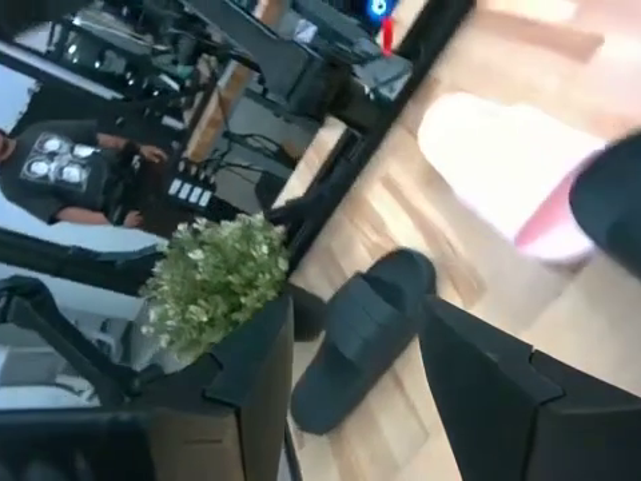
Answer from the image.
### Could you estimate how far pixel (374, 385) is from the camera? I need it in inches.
18.1in

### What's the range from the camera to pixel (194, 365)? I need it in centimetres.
6.8cm

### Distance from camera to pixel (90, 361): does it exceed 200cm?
no

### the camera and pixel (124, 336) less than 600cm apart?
yes

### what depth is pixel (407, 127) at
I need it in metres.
0.553m

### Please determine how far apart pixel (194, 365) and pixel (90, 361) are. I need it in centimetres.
78.0cm

